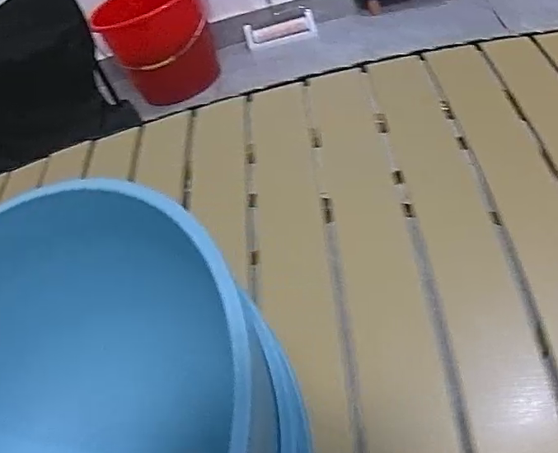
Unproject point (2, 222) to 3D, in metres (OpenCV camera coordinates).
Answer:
(-0.080, -0.003, 0.164)

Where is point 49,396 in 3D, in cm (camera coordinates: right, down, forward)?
(-7.3, 5.2, 17.8)

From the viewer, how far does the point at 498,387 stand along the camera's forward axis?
12.44 inches

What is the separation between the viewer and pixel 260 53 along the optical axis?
169.5 centimetres

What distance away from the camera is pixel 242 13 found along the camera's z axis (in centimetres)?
171.6

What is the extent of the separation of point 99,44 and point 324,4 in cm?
67.3

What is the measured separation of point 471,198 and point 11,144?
34.56 inches

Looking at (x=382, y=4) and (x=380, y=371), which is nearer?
(x=380, y=371)

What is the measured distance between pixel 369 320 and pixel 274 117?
0.826 ft

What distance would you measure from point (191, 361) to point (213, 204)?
1.089 ft

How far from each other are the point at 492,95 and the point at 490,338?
0.814 feet

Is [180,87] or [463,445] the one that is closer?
[463,445]

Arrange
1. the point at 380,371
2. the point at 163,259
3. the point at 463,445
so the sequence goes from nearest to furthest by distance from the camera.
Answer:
the point at 163,259
the point at 463,445
the point at 380,371

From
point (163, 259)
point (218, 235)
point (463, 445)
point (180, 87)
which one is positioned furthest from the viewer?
point (180, 87)

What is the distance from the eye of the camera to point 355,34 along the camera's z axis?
162.8 centimetres

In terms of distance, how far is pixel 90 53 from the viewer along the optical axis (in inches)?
40.06

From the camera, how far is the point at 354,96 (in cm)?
54.9

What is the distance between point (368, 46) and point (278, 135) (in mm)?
1134

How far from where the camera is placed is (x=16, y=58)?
3.137 ft

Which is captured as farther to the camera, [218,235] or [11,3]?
[11,3]

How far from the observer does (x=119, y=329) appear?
0.18 metres

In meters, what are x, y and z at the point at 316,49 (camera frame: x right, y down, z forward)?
(0.103, -0.489, 1.624)

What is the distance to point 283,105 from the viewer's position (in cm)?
56.9
